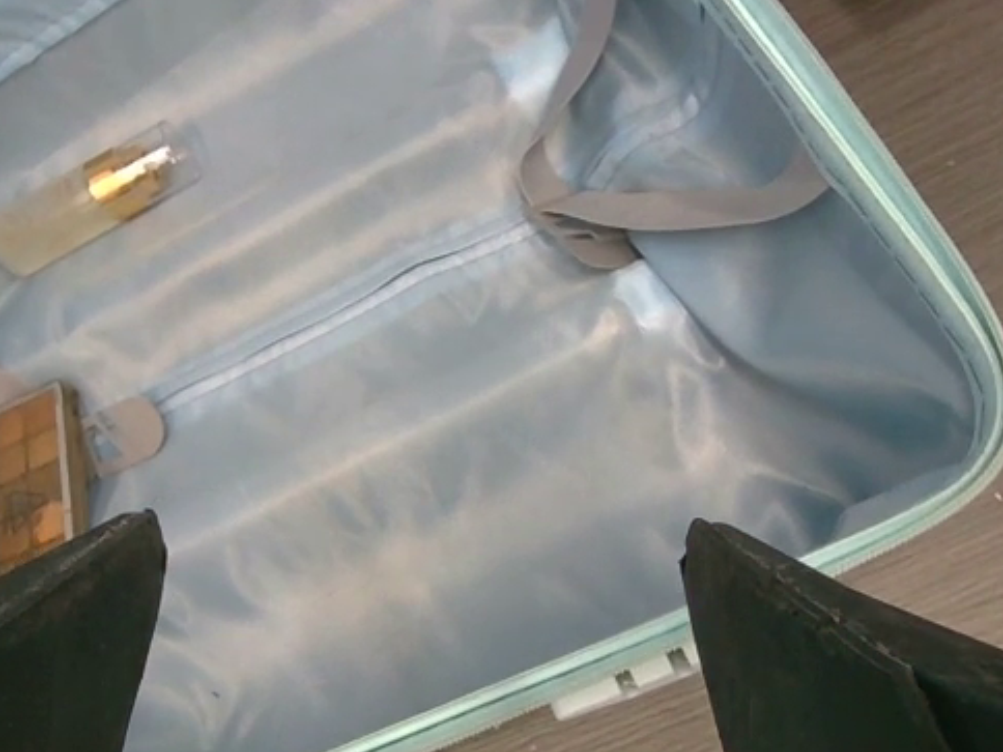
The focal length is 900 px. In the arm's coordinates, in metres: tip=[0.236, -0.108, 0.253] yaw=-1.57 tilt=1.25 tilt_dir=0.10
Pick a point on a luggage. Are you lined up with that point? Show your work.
Luggage: at (543, 303)
Where the gripper would land if it went straight down: (591, 668)
Error right in the image ≈ -0.009 m
Error up in the image ≈ 0.157 m
Image right, in the arm's axes = (cos(yaw), sin(yaw)) = (cos(-1.57), sin(-1.57)) = (0.001, -1.000)
Image up, in the arm's axes = (-sin(yaw), cos(yaw)) = (1.000, 0.001)
Move = error right × image right + error up × image up = -0.009 × (0.001, -1.000) + 0.157 × (1.000, 0.001) = (0.157, 0.009) m
Goal = tip + move = (0.236, -0.108) + (0.157, 0.009) = (0.393, -0.099) m
Distance to move = √(0.157² + 0.009²) = 0.157 m
Lined up (within 0.02 m)? 0.157 ≥ 0.02, so no
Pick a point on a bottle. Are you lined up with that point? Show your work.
Bottle: at (135, 172)
Where the gripper would land if it went straight down: (591, 668)
Error right in the image ≈ -0.225 m
Error up in the image ≈ 0.264 m
Image right, in the arm's axes = (cos(yaw), sin(yaw)) = (cos(-1.57), sin(-1.57)) = (0.001, -1.000)
Image up, in the arm's axes = (-sin(yaw), cos(yaw)) = (1.000, 0.001)
Move = error right × image right + error up × image up = -0.225 × (0.001, -1.000) + 0.264 × (1.000, 0.001) = (0.264, 0.225) m
Goal = tip + move = (0.236, -0.108) + (0.264, 0.225) = (0.500, 0.117) m
Distance to move = √(0.264² + 0.225²) = 0.347 m
Lined up (within 0.02 m)? 0.347 ≥ 0.02, so no
